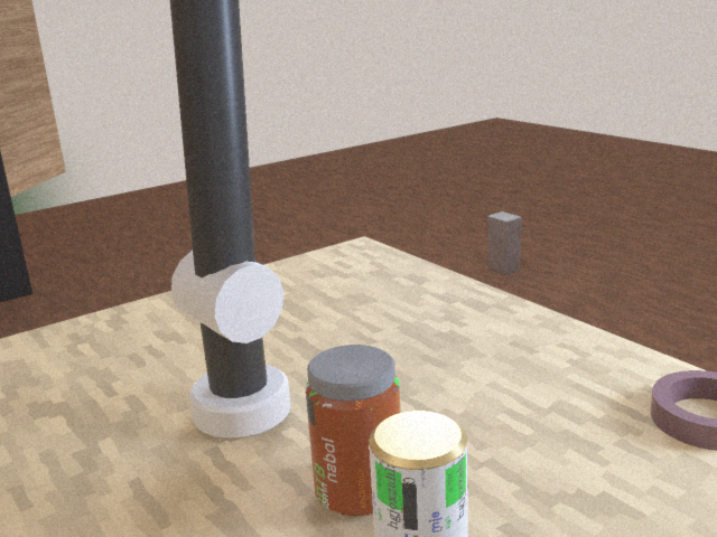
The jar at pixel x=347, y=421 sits 58.8 cm from the camera.
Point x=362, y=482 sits 60.8 cm from the camera.
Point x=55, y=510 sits 65.6 cm from the camera.
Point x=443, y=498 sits 49.8 cm from the camera.
